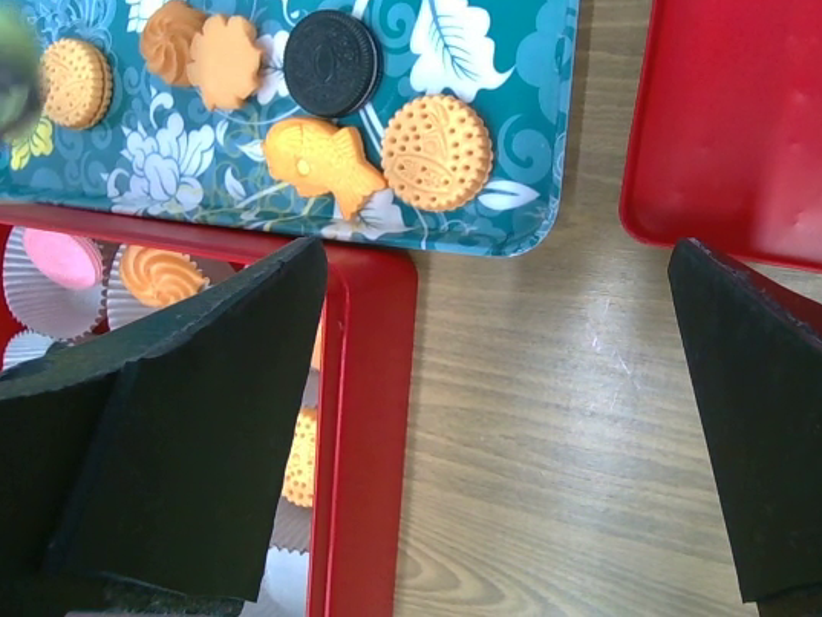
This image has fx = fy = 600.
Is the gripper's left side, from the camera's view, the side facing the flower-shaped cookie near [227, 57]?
Yes

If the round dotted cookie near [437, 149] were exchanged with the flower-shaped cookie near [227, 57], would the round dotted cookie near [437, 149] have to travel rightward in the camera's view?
No

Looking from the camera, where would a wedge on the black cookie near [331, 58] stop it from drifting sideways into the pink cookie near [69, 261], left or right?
Left

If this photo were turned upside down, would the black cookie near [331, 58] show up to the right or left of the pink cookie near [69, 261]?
Left

